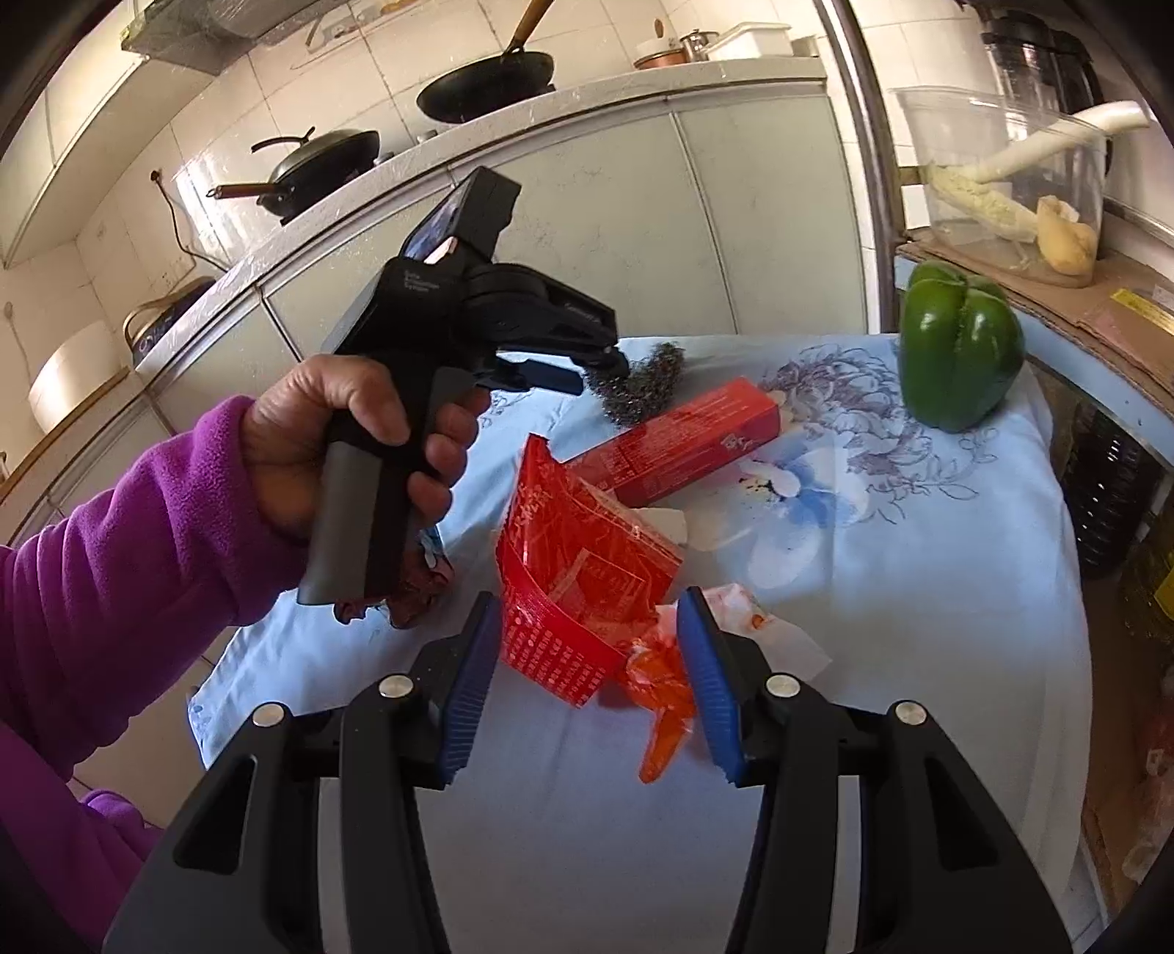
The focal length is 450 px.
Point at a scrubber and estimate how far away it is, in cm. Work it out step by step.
Pixel: (649, 385)
Edge pixels: (601, 403), (684, 367)
Size in pixels = √((684 − 601)² + (403 − 367)²) = 90 px
True size ≈ 5.8 cm
Depth = focal length × true size / size in pixels = 450 × 5.8 / 90 = 29.0 cm
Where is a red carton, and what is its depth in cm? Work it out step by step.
Pixel: (683, 442)
Edge pixels: (661, 414), (695, 481)
Size in pixels = √((695 − 661)² + (481 − 414)²) = 75 px
True size ≈ 4.2 cm
Depth = focal length × true size / size in pixels = 450 × 4.2 / 75 = 25.2 cm
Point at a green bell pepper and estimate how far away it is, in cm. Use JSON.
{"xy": [958, 351], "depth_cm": 15.4}
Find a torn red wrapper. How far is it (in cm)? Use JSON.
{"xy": [579, 579], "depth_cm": 16.7}
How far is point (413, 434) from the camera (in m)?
0.17
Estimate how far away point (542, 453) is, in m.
0.18
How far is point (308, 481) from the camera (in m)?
0.16
